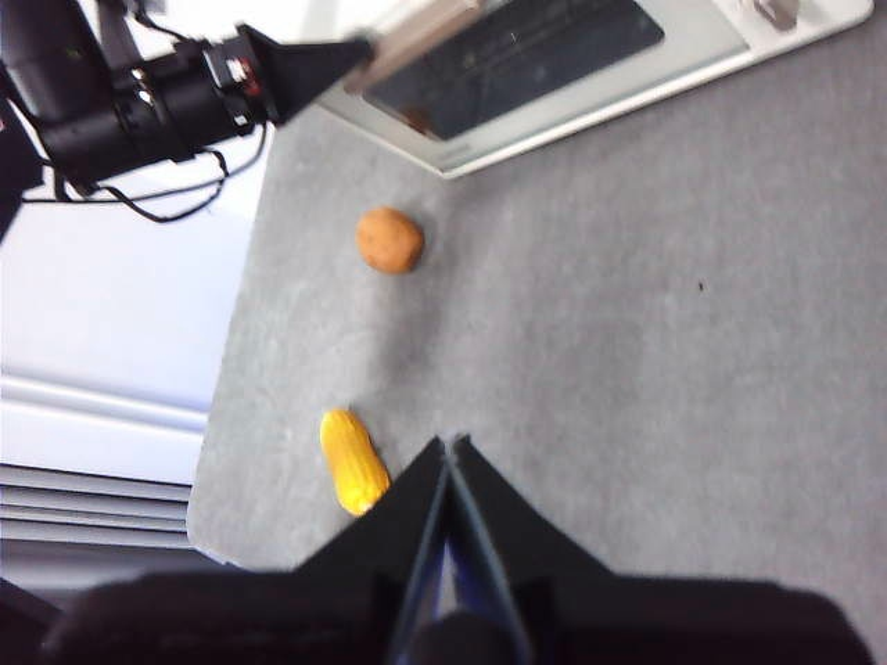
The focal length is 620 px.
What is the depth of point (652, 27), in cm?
38.0
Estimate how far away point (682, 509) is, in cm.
37.5
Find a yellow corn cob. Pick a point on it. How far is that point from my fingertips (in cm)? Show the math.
Where the fingertips would meet: at (453, 450), depth ≈ 13.4 cm
Yellow corn cob: at (362, 481), depth ≈ 56.2 cm
Forward = object depth - fingertip depth = 56.2 - 13.4 = 42.8 cm
Right of the fingertips ≈ -8.3 cm
Down from the fingertips ≈ 11.0 cm
Total distance = sqrt(forward^2 + right^2 + down^2) = sqrt(42.8^2 + (-8.3)^2 + 11.0^2) = 45.0 cm
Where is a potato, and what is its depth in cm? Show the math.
Position in the image: (390, 236)
Opposite edges: (358, 225), (419, 256)
Apparent size = sqrt((419 - 358)^2 + (256 - 225)^2) = 68 px
True size ≈ 7.2 cm
Depth = focal length * true size / apparent size = 620 * 7.2 / 68 = 65.6 cm
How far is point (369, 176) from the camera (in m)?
0.765
